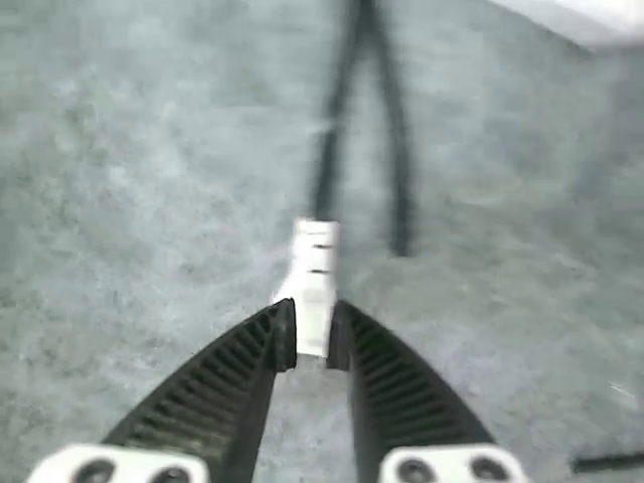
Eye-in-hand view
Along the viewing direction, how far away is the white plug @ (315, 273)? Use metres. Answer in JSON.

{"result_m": 0.13}

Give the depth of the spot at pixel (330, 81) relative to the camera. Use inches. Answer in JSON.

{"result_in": 5}

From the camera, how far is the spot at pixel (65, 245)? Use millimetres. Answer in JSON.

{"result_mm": 135}

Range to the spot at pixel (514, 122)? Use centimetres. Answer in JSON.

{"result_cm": 12}

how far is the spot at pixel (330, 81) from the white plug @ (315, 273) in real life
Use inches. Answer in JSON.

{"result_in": 2}

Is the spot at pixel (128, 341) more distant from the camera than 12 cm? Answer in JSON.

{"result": true}

